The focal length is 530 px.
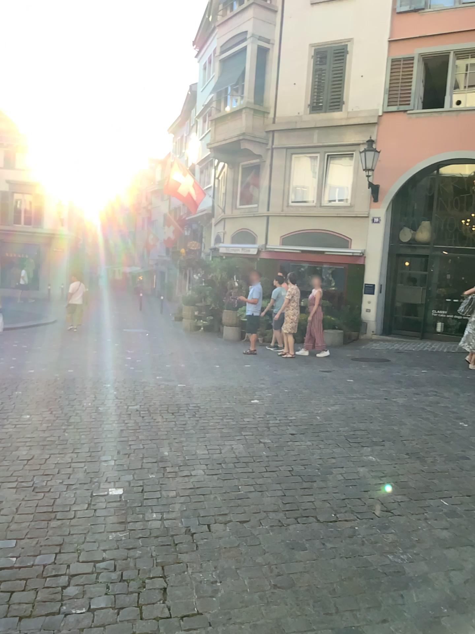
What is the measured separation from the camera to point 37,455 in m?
4.02

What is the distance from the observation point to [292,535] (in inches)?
114

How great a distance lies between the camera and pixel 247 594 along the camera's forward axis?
2.32 meters

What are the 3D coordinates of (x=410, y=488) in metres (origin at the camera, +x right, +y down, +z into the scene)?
(1.20, 1.22, 3.66)

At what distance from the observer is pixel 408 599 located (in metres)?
2.31

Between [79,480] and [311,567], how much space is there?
1753mm

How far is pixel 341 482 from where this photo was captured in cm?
371

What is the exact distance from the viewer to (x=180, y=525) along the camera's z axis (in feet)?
9.77

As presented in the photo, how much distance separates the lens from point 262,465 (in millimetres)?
4000

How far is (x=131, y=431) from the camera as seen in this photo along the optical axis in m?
4.70

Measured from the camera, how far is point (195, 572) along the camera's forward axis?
8.18ft

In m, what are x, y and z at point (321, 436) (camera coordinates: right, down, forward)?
(0.77, 1.14, 4.81)

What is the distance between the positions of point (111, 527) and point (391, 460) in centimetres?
232

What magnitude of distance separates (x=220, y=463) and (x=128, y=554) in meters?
1.44

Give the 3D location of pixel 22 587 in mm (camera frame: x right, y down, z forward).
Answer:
(-947, 1222, 2344)
